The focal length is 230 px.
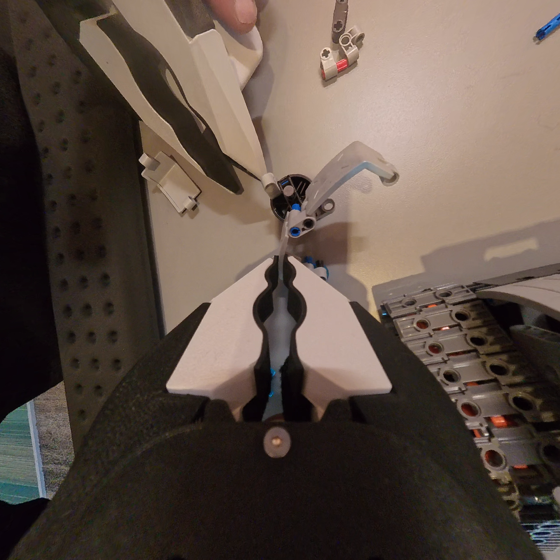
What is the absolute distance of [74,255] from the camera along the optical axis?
0.611 feet

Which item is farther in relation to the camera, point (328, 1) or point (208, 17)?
point (328, 1)

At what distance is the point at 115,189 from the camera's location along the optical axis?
0.18 meters

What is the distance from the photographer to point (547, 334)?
3.38 inches

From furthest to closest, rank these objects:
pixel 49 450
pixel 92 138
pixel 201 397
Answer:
pixel 49 450, pixel 92 138, pixel 201 397

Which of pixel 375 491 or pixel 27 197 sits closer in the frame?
pixel 375 491

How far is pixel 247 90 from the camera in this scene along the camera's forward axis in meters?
0.17

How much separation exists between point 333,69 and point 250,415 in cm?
24.1

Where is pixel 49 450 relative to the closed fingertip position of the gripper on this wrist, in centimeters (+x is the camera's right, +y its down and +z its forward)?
(-125.6, 94.5, 112.9)

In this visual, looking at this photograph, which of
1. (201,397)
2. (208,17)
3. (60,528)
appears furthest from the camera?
(208,17)

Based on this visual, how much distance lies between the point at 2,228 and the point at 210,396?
21.5 centimetres

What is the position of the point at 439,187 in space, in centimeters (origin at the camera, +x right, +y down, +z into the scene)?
(9.7, -5.6, 14.3)

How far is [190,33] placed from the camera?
90 millimetres

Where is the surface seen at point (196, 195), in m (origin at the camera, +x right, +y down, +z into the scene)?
(-0.063, -0.065, 0.179)

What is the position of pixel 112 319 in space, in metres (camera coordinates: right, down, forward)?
(-0.128, 0.030, 0.179)

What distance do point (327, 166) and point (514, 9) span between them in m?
0.14

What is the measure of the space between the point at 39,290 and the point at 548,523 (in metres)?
0.32

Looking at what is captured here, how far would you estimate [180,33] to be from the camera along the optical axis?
89mm

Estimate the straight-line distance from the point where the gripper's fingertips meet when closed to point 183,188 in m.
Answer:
0.10

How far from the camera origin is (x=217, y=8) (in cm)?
10.4

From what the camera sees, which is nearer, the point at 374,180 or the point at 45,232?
the point at 374,180

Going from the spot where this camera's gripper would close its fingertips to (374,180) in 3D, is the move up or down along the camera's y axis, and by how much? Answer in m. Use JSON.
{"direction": "up", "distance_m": 0.049}

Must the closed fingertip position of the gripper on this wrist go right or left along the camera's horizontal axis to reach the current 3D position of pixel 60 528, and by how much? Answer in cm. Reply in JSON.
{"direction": "left", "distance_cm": 3.9}

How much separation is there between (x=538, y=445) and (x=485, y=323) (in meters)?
0.04

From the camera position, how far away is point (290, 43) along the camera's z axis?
0.16 metres

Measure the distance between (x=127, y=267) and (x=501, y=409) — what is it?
0.727 ft

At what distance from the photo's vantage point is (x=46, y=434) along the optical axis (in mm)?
1280
